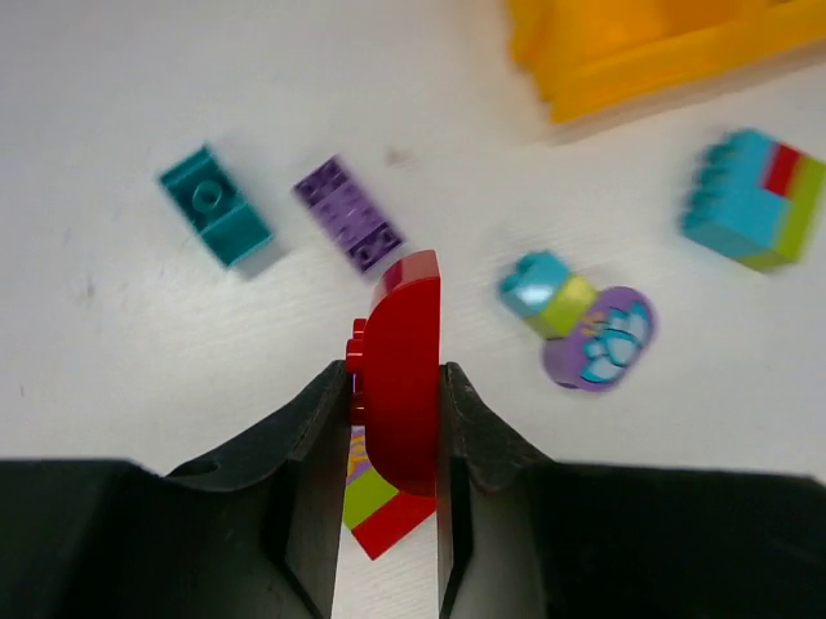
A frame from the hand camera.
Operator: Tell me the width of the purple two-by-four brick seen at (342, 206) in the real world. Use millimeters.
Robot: About 30 millimeters.
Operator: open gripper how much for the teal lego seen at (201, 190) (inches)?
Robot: It measures about 1.1 inches.
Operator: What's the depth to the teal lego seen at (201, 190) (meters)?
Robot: 0.252 meters from the camera.
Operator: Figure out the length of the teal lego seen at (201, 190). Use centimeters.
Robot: Around 5.5 centimeters long.
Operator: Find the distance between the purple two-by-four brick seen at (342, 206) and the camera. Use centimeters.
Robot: 27.7 centimeters or so.
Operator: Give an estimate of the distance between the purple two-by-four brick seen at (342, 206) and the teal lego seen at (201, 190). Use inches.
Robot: Roughly 2.8 inches.
